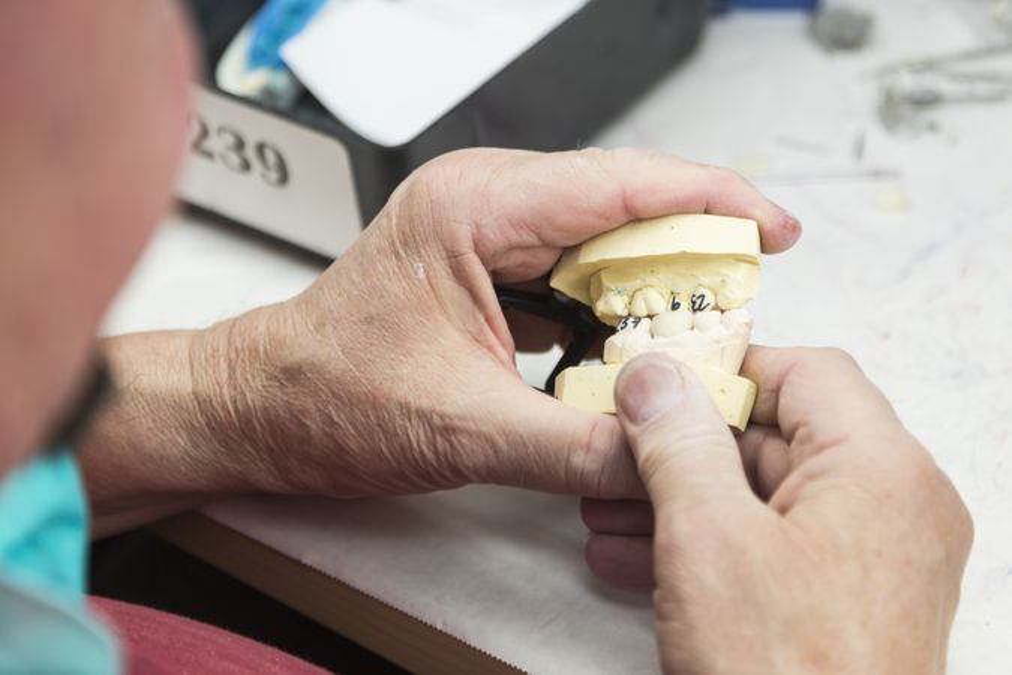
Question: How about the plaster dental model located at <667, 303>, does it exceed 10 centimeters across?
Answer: no

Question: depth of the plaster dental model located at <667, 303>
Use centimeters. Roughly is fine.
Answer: 43 centimeters or so.

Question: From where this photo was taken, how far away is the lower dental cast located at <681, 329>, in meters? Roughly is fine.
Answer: 0.43 meters.

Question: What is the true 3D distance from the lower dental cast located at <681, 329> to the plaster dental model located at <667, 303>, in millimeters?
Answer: It comes to 9 millimeters.

